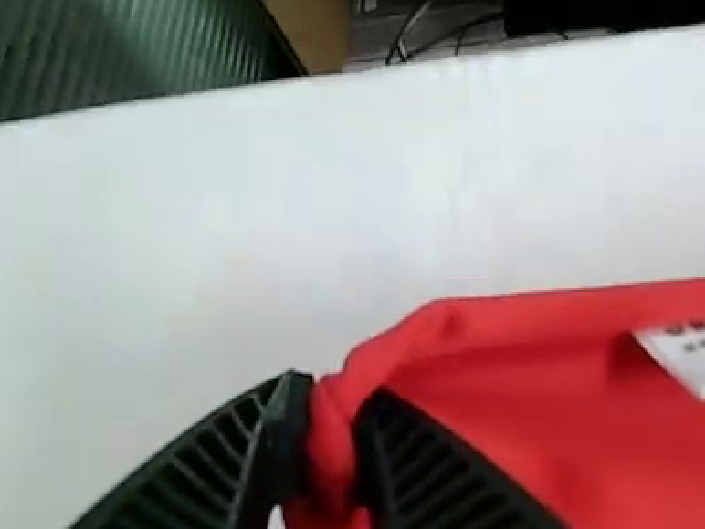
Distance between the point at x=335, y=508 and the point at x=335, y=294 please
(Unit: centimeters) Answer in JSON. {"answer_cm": 13.8}
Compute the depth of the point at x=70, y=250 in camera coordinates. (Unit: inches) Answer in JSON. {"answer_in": 11.5}
